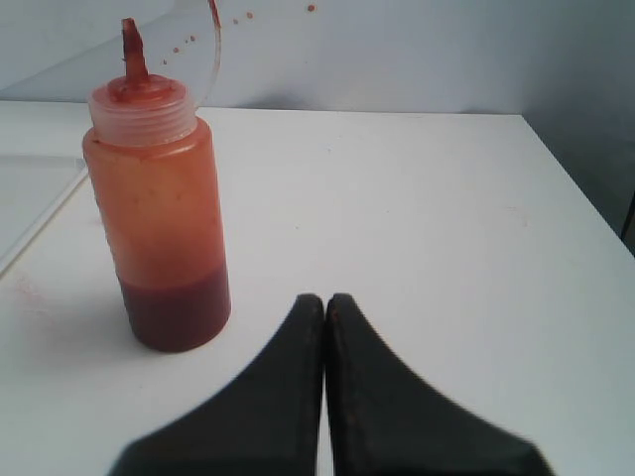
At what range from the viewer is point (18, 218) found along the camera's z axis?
46.1 centimetres

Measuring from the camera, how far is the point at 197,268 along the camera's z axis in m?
0.305

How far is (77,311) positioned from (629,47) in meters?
0.696

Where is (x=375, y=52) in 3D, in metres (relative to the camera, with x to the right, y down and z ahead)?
(0.079, -0.224, 0.666)

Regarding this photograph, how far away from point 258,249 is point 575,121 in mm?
522

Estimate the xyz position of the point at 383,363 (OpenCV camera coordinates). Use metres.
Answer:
(0.011, 0.025, 0.083)

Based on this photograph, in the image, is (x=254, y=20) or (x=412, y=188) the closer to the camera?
(x=412, y=188)

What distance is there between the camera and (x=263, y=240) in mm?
439

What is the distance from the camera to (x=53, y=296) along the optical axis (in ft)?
1.227

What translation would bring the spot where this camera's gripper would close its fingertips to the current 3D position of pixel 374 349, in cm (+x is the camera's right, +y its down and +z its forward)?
(0.9, -1.0, -3.2)

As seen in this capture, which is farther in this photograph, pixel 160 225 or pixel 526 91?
pixel 526 91

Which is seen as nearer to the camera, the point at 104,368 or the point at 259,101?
the point at 104,368

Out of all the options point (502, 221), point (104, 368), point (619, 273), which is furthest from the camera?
point (502, 221)

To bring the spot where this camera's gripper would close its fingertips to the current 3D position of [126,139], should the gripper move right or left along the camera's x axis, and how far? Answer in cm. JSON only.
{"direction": "left", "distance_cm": 10.0}

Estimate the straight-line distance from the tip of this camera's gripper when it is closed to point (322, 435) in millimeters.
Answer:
184

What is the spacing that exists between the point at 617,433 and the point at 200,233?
0.884ft

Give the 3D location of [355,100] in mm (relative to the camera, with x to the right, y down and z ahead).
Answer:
(56, -169, 707)

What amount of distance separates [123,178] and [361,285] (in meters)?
0.204

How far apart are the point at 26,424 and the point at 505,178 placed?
0.485 m

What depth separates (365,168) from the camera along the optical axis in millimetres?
561

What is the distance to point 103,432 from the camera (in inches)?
11.02

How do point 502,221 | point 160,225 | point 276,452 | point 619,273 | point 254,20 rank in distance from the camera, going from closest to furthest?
point 276,452 < point 160,225 < point 619,273 < point 502,221 < point 254,20

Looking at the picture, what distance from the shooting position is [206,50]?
66.6 centimetres

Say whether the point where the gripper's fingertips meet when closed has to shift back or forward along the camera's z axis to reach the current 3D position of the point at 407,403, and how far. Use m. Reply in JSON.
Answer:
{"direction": "back", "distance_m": 0.051}

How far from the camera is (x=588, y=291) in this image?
1.279 ft

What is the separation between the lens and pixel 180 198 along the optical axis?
274 mm

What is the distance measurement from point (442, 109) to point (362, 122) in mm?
123
